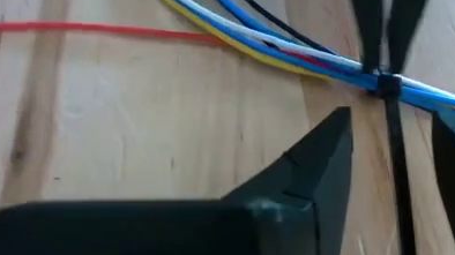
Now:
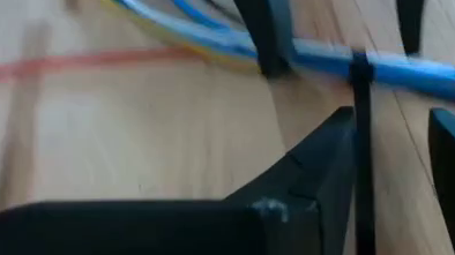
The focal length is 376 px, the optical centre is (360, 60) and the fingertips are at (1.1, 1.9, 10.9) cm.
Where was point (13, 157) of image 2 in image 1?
[31, 115]
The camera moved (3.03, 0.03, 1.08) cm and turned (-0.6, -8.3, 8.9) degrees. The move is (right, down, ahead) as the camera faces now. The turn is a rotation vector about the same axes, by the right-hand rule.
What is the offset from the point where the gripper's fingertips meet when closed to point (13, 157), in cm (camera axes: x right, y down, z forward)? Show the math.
Same point in image 1: (31, 115)
Lens distortion: small
Without the rotation = (31, 115) rotated by (0.6, 8.3, -8.9) degrees = (128, 147)
Shift in x = 128 − 13 = 115 px
Pixels from centre = 128 − 360 = -232 px
Depth = (focal length × move right − pixels from centre × move ahead) ÷ shift = (376 × 3.03 − (-232) × 1.08) ÷ 115 = (1139.28 − (-250.56)) ÷ 115 = 1389.84 ÷ 115 = 12.1 cm
Right of the camera ≈ -11.3 cm
Down from the camera ≈ 3.2 cm
From the fingertips = (right, down, depth) − fingertips = (-11.3, 3.2, 12.1) − (1.1, 1.9, 10.9) = (-12.4, 1.3, 1.2) cm
Between the fingers? no
